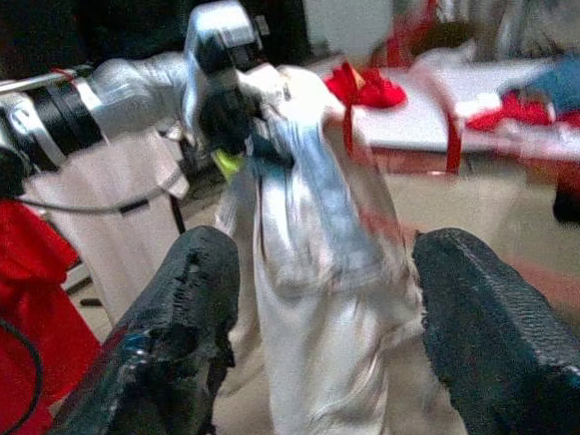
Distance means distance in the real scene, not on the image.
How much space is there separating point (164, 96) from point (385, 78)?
2.323 ft

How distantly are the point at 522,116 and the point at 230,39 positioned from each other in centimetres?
54.2

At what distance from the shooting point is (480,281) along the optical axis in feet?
0.233

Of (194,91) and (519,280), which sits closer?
(519,280)

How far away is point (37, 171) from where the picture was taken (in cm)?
35.9

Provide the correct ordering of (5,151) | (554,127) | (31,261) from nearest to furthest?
(5,151)
(554,127)
(31,261)

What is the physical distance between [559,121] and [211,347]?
2.342 ft

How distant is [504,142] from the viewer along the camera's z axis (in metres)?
0.621

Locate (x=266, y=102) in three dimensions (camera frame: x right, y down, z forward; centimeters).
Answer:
(-2.3, -10.9, 37.9)

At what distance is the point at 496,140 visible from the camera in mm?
638

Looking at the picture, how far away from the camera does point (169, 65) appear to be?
38.4cm

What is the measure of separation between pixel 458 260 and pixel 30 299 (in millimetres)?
1065

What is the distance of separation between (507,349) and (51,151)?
0.389 metres

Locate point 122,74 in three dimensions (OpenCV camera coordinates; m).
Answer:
(-0.156, -0.133, 0.373)

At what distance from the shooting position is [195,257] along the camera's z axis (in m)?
0.084

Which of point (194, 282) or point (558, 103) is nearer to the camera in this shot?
point (194, 282)

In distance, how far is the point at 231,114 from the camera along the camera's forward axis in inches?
14.50

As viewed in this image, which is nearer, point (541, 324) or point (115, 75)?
point (541, 324)

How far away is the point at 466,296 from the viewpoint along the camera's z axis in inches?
2.93

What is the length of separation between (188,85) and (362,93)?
0.655m

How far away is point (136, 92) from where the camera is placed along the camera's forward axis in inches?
14.71

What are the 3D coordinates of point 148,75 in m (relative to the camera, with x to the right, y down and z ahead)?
(-0.135, -0.135, 0.381)

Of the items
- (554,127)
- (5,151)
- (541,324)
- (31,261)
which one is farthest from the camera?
(31,261)
